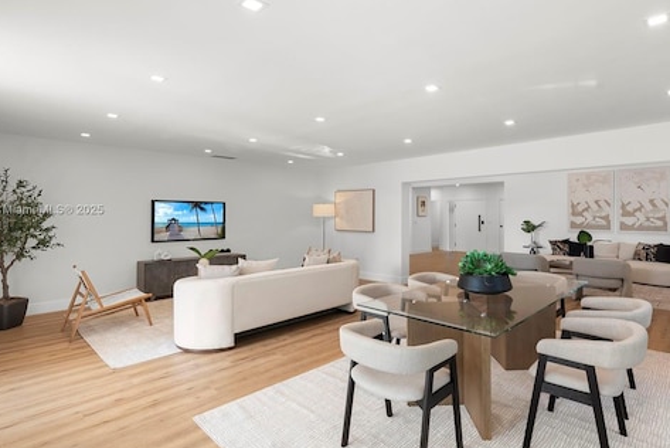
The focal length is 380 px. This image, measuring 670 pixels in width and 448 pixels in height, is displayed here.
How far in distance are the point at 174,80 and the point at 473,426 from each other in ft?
11.2

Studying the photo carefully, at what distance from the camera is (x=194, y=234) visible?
24.2 feet

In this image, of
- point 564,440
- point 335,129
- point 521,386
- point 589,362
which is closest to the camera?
point 589,362

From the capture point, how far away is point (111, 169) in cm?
647

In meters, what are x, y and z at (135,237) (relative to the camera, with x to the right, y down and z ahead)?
(-3.26, 0.21, 6.73)

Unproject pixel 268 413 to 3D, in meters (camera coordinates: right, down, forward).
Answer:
(-0.44, 1.32, 2.79)

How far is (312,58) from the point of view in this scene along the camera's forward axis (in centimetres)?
269

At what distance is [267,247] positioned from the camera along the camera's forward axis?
8478mm

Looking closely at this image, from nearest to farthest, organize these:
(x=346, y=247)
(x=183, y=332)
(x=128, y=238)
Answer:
(x=183, y=332), (x=128, y=238), (x=346, y=247)

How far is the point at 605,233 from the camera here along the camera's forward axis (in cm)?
785

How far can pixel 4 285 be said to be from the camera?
17.5 feet

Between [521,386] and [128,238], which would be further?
[128,238]

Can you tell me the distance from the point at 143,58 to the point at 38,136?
404 centimetres

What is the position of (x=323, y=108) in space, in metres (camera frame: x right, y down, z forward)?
(-0.09, -1.21, 3.94)

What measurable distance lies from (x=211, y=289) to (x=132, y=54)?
2.24 metres

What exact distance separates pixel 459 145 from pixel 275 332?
3794 mm

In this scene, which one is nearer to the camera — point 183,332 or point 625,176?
point 183,332

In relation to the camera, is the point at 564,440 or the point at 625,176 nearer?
the point at 564,440

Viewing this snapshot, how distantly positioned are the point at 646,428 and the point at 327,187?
7.44 metres

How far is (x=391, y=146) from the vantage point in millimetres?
5995

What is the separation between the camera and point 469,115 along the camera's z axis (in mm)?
4021

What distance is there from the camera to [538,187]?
8768 millimetres

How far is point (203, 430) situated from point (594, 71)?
3.78m
